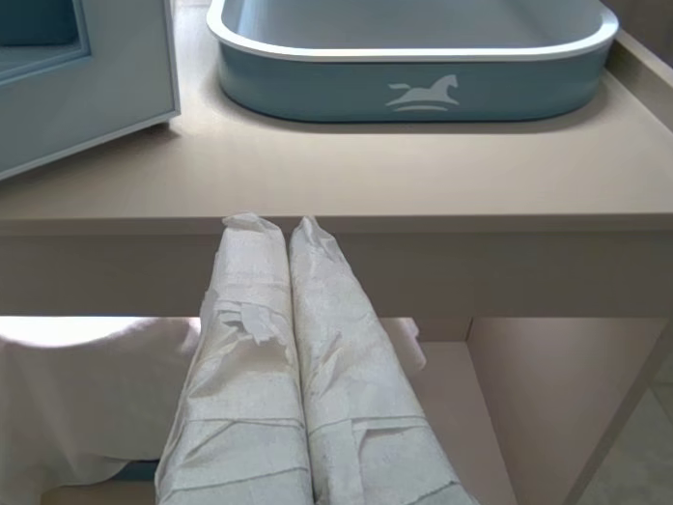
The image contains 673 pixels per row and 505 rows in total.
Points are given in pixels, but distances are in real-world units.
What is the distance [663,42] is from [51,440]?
3.649ft

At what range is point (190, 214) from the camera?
0.420m

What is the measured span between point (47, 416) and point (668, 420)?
1.303m

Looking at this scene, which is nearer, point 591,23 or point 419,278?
point 419,278

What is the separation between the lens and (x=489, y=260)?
0.469m

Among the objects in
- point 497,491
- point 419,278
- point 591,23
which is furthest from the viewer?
point 497,491

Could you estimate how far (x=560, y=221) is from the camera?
1.478 ft

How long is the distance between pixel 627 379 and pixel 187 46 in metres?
0.527

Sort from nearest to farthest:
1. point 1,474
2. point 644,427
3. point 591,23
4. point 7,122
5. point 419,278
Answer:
point 7,122 < point 419,278 < point 591,23 < point 1,474 < point 644,427

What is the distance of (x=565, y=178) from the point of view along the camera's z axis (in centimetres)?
48.4

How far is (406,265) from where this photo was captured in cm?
46.2

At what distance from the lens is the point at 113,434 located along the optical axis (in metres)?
0.717

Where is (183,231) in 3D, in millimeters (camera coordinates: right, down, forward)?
(-106, -15, 424)

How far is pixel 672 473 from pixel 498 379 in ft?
2.273

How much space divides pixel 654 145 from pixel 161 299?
394 millimetres

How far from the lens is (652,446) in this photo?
1.404 metres

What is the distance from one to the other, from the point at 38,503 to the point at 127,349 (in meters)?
0.264

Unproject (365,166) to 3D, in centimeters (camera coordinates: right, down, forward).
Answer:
(1.9, -6.3, 48.3)

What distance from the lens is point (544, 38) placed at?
26.26 inches

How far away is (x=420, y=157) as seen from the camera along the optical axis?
497 mm

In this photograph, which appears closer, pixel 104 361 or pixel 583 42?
pixel 583 42

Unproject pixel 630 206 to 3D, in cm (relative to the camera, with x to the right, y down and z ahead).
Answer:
(19.3, -3.0, 46.0)

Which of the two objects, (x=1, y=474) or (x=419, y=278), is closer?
(x=419, y=278)
